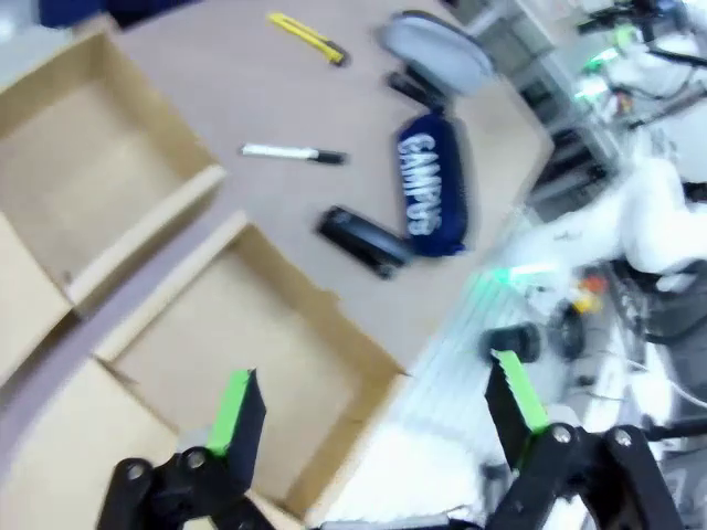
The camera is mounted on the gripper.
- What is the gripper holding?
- Nothing
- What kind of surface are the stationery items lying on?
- They are lying on a plain, light greyish tabletop.
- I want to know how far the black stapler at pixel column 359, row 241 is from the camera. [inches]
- The black stapler at pixel column 359, row 241 has a depth from the camera of 19 inches.
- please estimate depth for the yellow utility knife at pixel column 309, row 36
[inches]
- The distance between the lens and the yellow utility knife at pixel column 309, row 36 is 22 inches.
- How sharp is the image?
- Somewhat blurry, especially the background
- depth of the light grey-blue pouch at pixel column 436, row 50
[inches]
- The light grey-blue pouch at pixel column 436, row 50 is at a depth of 26 inches.
